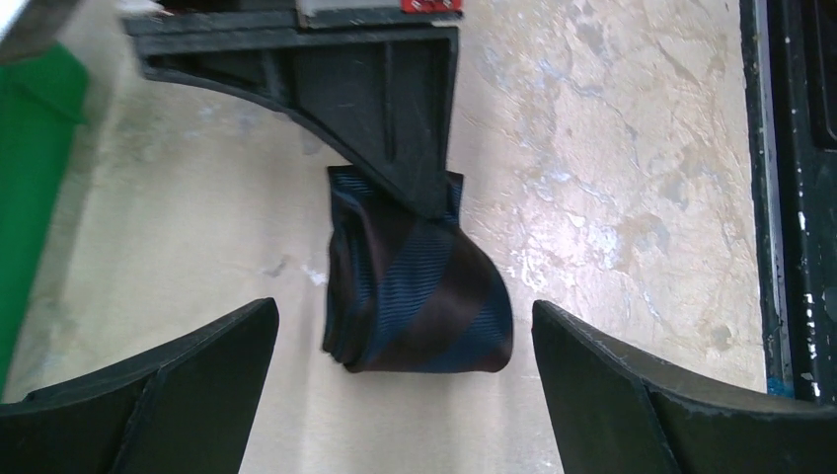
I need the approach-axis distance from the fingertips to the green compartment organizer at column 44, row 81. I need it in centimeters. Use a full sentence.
The approach depth from the fingertips to the green compartment organizer at column 44, row 81 is about 10.3 cm.
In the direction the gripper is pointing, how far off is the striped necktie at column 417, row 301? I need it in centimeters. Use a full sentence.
In the pointing direction, the distance still to close between the jaws and the striped necktie at column 417, row 301 is 0.6 cm.
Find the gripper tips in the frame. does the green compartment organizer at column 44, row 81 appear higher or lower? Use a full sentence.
The green compartment organizer at column 44, row 81 is higher in the frame.
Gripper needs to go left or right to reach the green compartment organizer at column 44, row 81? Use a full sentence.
In this image, the green compartment organizer at column 44, row 81 sits on the gripper's left.
